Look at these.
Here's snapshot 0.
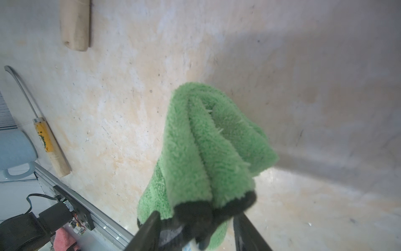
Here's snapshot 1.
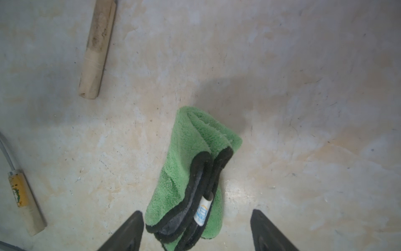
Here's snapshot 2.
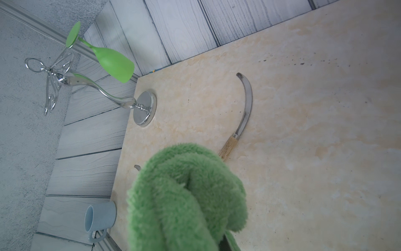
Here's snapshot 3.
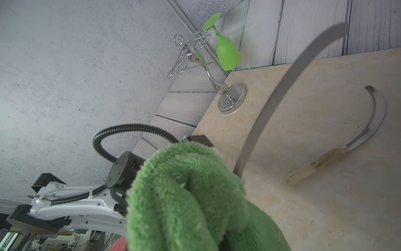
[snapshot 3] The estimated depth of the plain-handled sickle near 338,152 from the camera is 29.3 centimeters.
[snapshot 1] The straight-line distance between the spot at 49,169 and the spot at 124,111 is 22.6 centimeters.
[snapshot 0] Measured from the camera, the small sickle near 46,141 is 32.2 centimeters away.
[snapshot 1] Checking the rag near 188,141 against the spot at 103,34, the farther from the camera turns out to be the spot at 103,34.
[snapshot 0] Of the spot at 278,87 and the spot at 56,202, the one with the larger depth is the spot at 56,202.
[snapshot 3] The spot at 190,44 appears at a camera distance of 50.8 centimeters.
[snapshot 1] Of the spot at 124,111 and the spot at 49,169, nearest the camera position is the spot at 124,111.
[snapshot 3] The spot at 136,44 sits 59.7 centimeters from the camera.
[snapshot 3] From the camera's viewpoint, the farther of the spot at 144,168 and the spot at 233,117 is the spot at 233,117.
